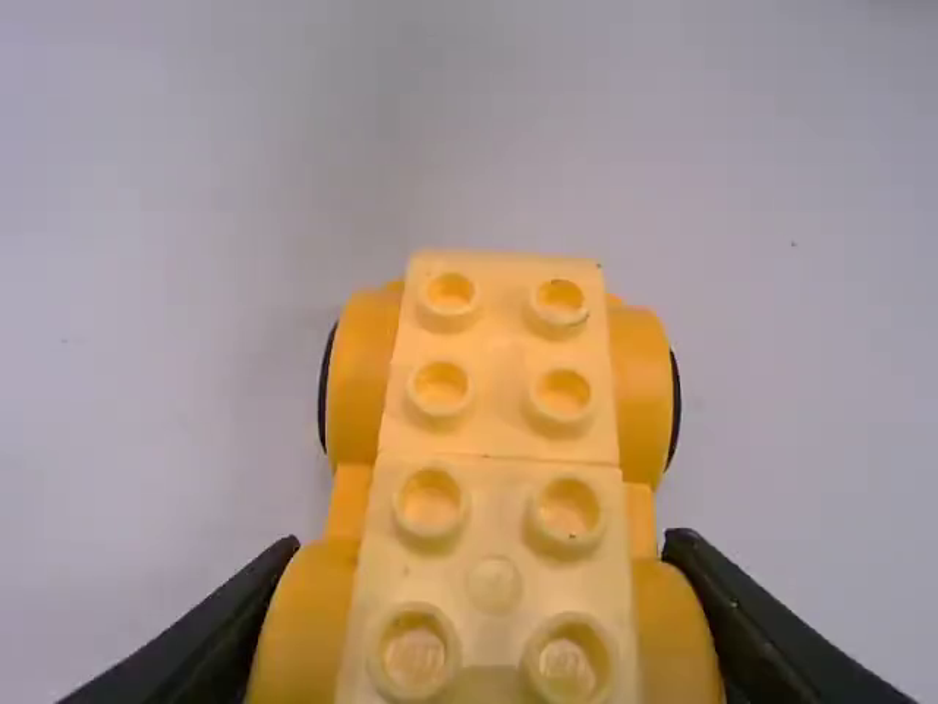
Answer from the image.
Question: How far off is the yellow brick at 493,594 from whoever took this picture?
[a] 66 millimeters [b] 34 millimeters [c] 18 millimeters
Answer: a

